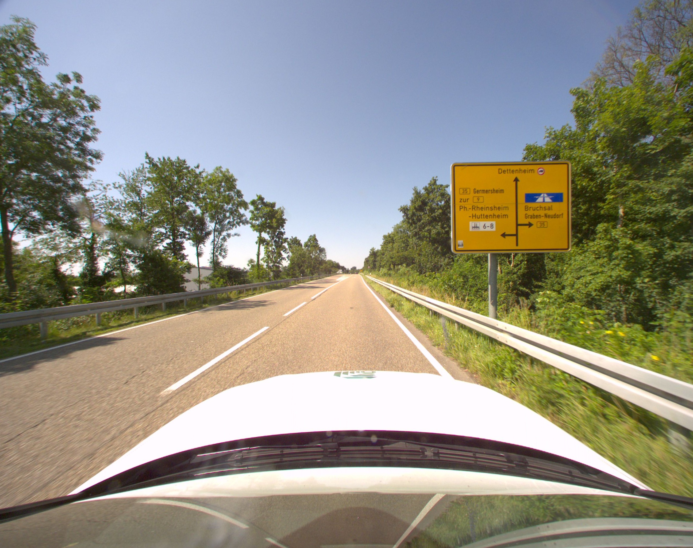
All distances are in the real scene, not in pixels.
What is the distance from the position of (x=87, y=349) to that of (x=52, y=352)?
57 cm

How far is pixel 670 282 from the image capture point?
1032 centimetres

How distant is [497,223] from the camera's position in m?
5.95

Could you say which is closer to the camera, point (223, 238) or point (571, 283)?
point (571, 283)

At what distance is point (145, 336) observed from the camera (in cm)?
661

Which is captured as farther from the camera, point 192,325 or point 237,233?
point 237,233

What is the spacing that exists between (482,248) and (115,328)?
35.2ft

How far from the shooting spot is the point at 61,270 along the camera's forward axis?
53.1ft

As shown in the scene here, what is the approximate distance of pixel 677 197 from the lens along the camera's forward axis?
8848mm

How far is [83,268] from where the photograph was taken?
18544 mm

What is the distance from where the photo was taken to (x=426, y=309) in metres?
8.25

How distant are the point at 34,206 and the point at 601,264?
24983mm

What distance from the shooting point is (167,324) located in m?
8.04

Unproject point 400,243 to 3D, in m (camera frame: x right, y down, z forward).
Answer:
(9.90, -5.82, 51.93)

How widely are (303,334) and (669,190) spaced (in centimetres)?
1311

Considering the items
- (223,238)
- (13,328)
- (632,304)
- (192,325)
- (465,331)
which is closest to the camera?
(465,331)

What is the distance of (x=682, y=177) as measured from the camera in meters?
8.56

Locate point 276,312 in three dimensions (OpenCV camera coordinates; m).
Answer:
(-2.91, 1.53, 9.99)

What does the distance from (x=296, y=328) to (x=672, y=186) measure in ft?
43.8

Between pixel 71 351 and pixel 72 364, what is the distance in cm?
113

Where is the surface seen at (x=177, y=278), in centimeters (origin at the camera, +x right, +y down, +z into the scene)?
(-1098, 39, 1636)

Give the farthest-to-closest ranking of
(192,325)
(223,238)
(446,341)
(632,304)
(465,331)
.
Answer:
(223,238) > (632,304) > (192,325) > (465,331) > (446,341)

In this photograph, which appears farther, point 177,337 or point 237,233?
point 237,233
